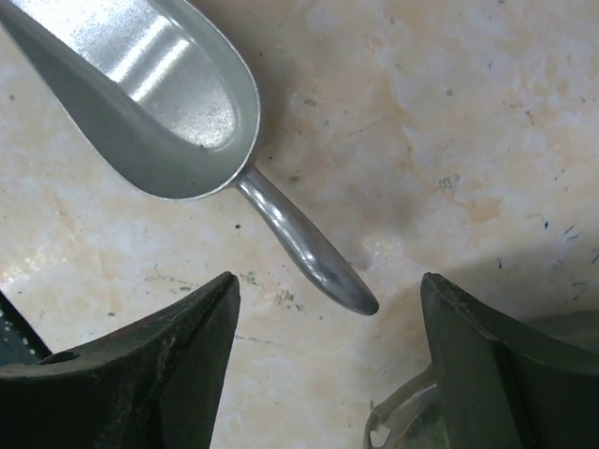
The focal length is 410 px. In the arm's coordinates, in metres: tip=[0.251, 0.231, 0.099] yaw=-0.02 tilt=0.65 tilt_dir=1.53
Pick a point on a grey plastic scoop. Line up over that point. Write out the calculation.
Grey plastic scoop: at (146, 74)
Going straight down, the gripper lands at: (333, 250)
Offset right in the picture ≈ -0.099 m
Offset up in the picture ≈ 0.084 m
Picture right, in the arm's axes = (cos(yaw), sin(yaw)) = (cos(-0.02), sin(-0.02)) = (1.000, -0.020)
Picture up, in the arm's axes = (-sin(yaw), cos(yaw)) = (0.020, 1.000)
Move = offset right × picture right + offset up × picture up = -0.099 × (1.000, -0.020) + 0.084 × (0.020, 1.000) = (-0.097, 0.086) m
Goal = tip + move = (0.251, 0.231) + (-0.097, 0.086) = (0.154, 0.317) m
Length of the move = √((-0.097)² + 0.086²) = 0.130 m
Lined up to begin with (within 0.02 m)? 0.130 ≥ 0.02, so no
